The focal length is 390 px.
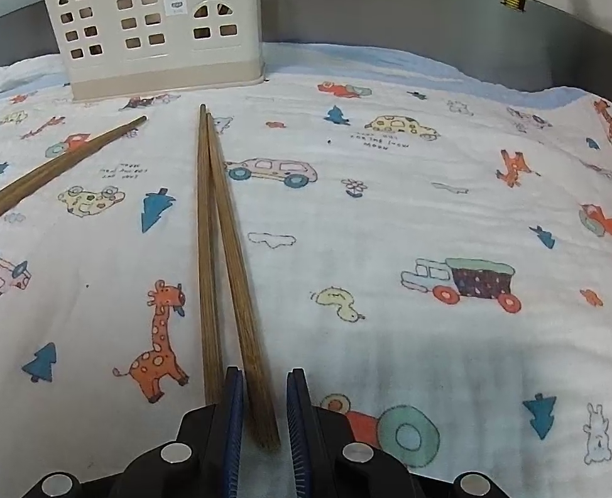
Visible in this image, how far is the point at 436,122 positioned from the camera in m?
0.274

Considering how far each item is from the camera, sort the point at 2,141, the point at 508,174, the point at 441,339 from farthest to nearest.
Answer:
the point at 2,141
the point at 508,174
the point at 441,339

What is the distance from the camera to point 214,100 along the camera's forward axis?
29.2cm

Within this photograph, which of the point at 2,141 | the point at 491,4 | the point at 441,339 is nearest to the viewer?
the point at 441,339

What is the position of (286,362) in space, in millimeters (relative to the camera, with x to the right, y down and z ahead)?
(-7, 40, 133)

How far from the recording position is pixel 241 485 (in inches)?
3.96

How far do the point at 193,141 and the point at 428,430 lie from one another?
0.216 metres

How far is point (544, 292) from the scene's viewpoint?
16.1 cm

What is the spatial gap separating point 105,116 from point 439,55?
34.9cm

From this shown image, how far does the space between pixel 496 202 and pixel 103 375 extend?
0.218 metres

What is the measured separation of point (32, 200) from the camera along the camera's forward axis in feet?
0.662

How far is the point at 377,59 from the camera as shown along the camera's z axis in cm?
37.6

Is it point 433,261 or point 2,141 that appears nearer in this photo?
point 433,261

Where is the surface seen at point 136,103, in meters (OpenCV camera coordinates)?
(-0.144, -0.131, 0.298)

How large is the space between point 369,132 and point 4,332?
246 millimetres

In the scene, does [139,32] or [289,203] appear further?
[139,32]

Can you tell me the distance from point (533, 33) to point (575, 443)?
42.4cm

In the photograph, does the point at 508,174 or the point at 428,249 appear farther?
the point at 508,174

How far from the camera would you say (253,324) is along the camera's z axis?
0.143 m

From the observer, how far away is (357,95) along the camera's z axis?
305mm

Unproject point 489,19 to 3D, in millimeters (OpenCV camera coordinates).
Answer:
(209, -255, 339)

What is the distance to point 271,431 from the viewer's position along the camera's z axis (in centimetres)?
11.3

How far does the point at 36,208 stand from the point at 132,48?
0.174 meters
